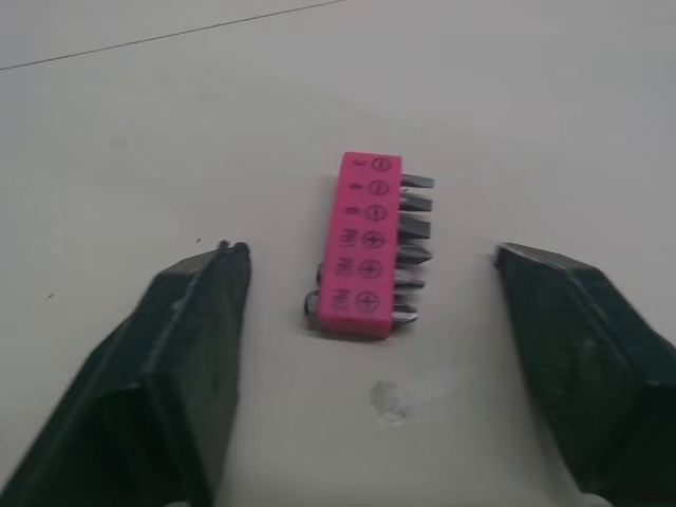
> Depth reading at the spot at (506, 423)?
8.1 cm
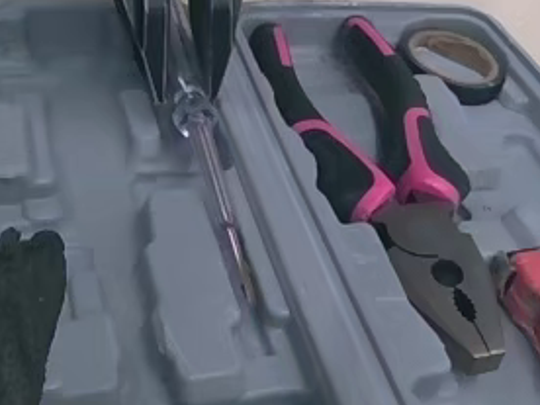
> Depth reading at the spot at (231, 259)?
20.9 cm
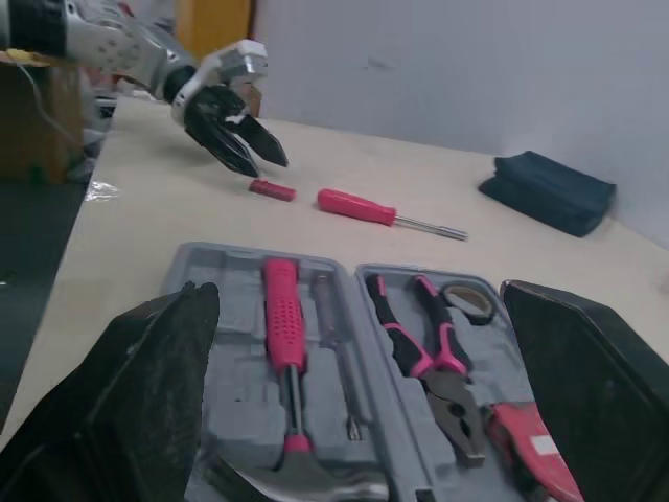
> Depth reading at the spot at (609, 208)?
68.5 cm
